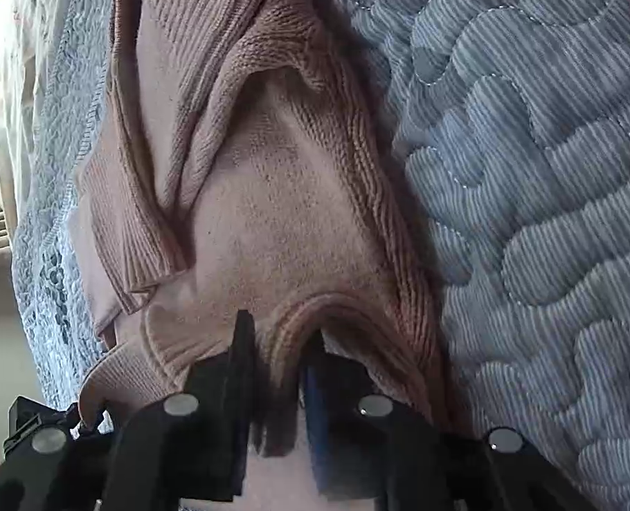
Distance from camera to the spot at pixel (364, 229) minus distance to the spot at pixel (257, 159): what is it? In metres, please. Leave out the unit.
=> -0.04
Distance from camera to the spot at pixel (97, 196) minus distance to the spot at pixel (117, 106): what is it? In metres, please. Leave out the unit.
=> 0.08
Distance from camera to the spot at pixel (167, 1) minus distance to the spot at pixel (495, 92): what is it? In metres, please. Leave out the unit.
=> 0.08
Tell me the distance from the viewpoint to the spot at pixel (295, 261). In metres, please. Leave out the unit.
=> 0.16
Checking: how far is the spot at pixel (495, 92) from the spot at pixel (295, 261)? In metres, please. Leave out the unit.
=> 0.10
